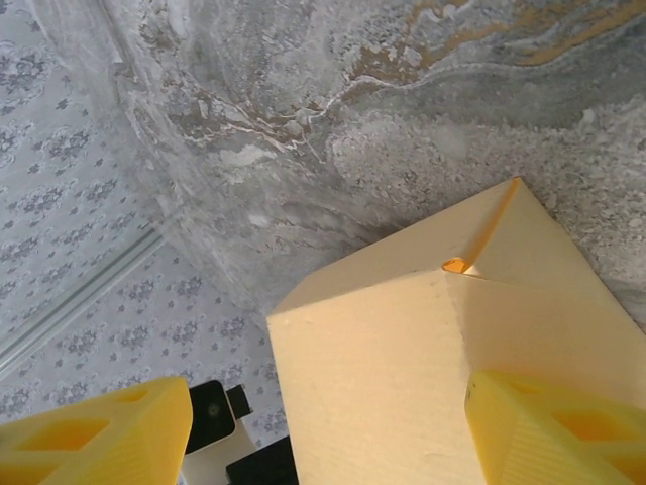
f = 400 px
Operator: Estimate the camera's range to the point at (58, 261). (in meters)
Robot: 0.608 m
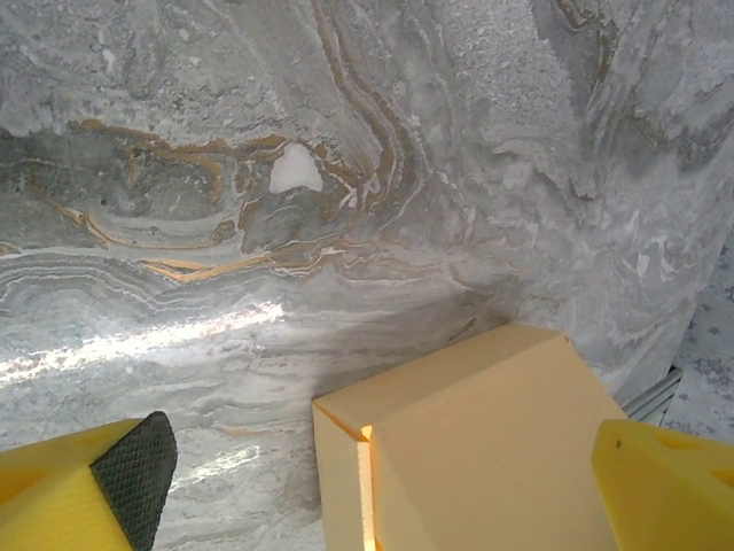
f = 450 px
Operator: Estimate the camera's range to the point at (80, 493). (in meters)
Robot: 0.067 m
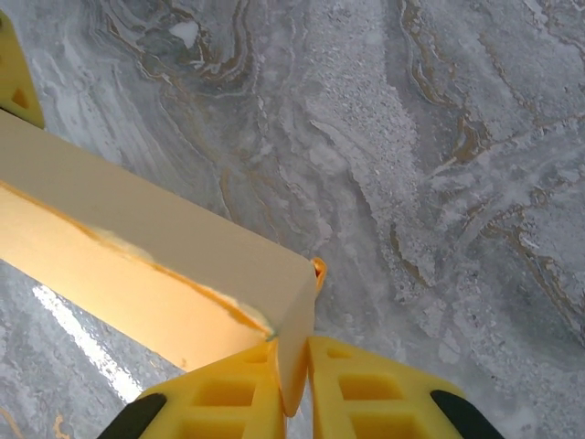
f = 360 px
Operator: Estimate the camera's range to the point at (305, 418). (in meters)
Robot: 0.181 m
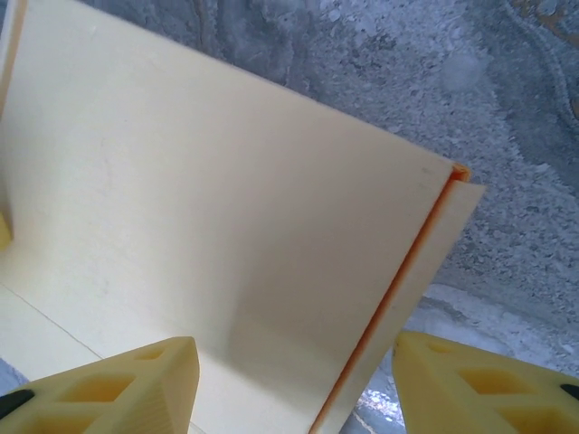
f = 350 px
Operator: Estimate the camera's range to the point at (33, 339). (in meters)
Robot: 0.130 m
